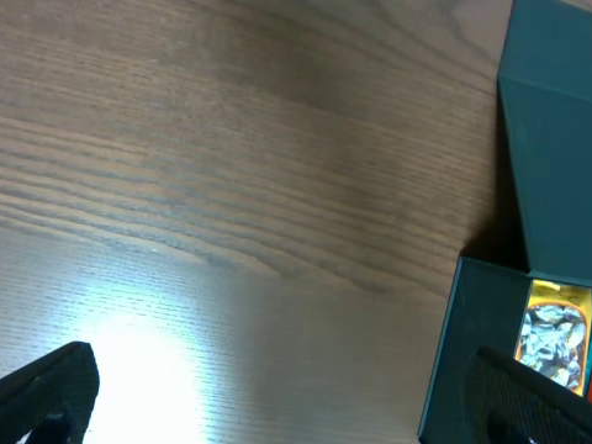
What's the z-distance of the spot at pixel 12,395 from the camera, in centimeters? 6.6 centimeters.
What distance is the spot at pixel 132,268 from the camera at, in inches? 12.1 inches.
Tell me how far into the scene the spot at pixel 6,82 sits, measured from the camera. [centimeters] 27.2 centimeters.
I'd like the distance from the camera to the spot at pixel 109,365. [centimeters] 31.0 centimeters.
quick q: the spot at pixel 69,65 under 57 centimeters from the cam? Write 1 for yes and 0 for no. 1
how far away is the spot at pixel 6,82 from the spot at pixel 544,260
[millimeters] 407 millimeters.
